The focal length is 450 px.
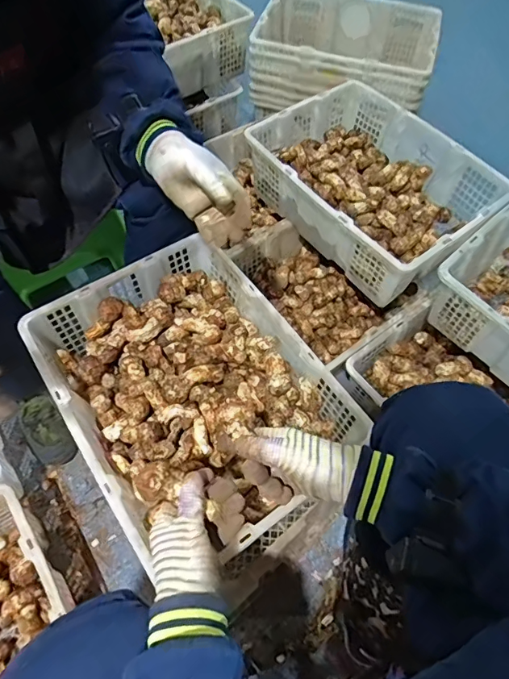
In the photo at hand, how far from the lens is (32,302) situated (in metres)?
1.09

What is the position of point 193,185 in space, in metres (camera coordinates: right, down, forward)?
(-0.079, -0.198, 0.577)

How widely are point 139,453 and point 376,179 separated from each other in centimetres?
77.8

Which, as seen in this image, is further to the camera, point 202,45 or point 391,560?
point 202,45

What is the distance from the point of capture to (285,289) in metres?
1.03

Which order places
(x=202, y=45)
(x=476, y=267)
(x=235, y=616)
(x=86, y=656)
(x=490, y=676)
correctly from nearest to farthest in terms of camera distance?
(x=490, y=676) < (x=86, y=656) < (x=235, y=616) < (x=476, y=267) < (x=202, y=45)

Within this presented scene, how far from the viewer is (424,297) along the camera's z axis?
0.95 m

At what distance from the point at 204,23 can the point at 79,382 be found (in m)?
1.11

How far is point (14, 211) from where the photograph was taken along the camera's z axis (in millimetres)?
750

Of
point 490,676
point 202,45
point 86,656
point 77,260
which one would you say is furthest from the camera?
point 202,45

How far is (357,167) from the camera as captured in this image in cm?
105.1

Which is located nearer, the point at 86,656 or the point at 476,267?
the point at 86,656

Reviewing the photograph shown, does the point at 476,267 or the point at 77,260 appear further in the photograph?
the point at 77,260

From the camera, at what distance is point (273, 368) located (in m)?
0.70

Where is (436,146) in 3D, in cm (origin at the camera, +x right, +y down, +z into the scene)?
(41.0, -43.4, 99.4)

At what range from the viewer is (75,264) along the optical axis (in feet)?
3.60

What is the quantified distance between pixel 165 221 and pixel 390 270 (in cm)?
43.6

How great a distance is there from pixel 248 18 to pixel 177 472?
123.3cm

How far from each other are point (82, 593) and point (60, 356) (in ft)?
1.43

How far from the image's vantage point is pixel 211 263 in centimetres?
84.5

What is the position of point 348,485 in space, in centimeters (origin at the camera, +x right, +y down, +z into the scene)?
(9.7, 15.0, 46.1)

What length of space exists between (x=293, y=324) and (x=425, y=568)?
62.0 centimetres

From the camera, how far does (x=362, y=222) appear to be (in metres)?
0.98
